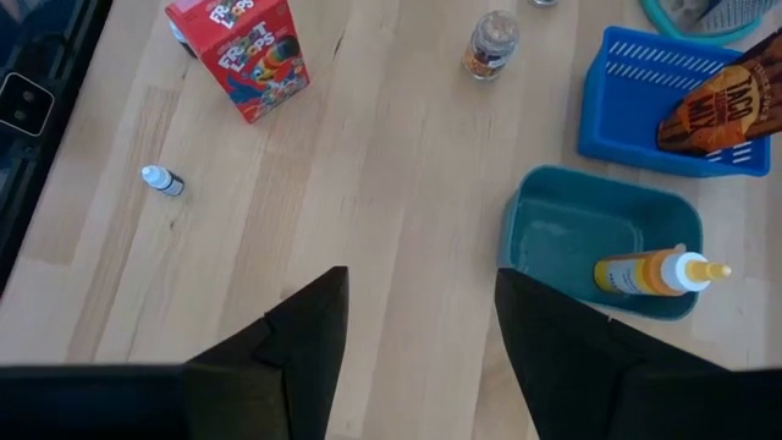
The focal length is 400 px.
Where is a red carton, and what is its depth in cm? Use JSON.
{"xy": [237, 31], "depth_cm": 26.8}
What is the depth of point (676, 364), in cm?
5.8
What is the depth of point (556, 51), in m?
0.409
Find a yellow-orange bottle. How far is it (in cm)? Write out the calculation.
Position in the image: (668, 273)
Endpoints: (662, 251), (662, 295)
Apparent size = 295 - 251 = 44 px
True size ≈ 3.2 cm
Depth = focal length * true size / apparent size = 400 * 3.2 / 44 = 29.1 cm
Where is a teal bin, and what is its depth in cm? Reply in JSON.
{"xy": [582, 218], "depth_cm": 37.5}
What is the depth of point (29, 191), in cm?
35.8
